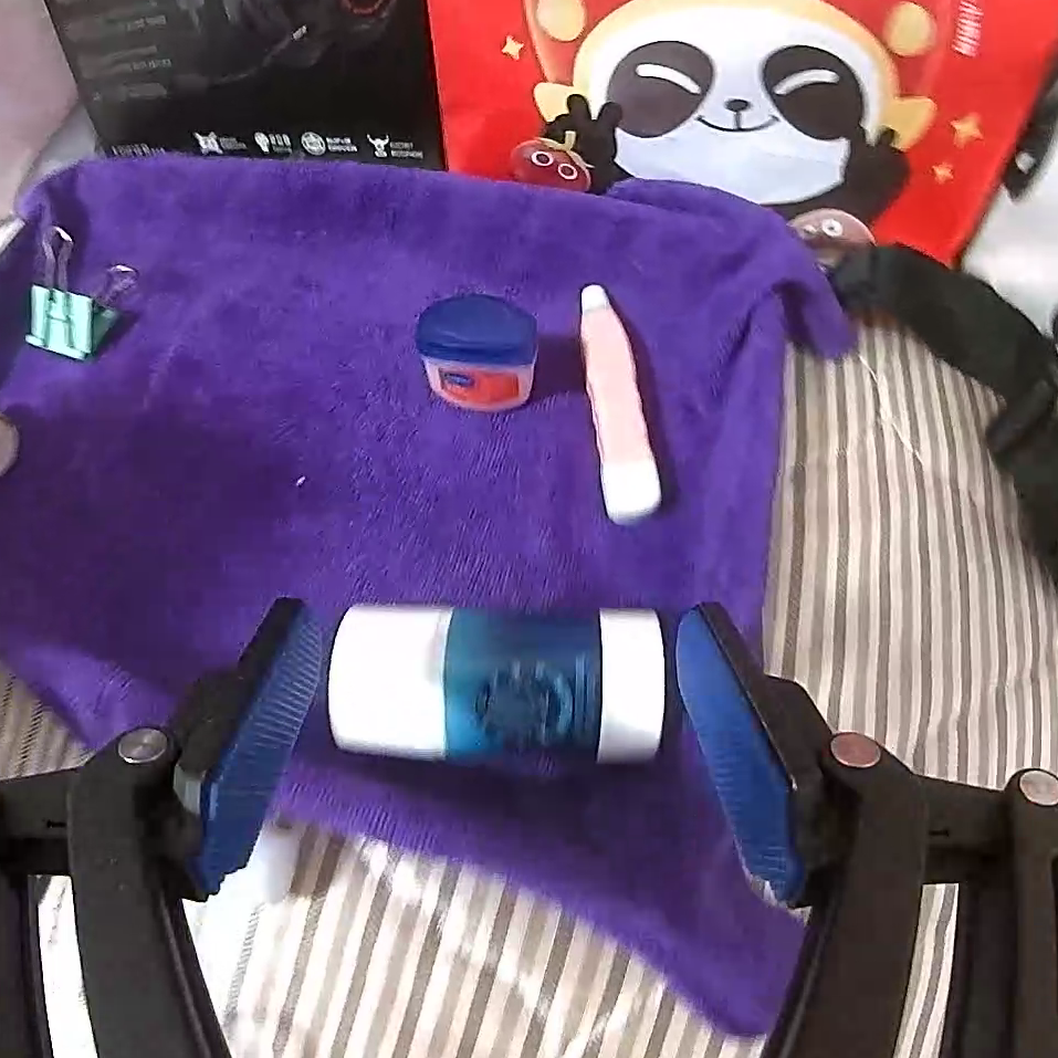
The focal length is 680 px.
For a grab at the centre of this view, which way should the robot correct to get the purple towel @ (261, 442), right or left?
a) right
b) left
b)
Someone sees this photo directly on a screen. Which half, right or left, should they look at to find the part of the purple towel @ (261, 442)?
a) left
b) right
a)
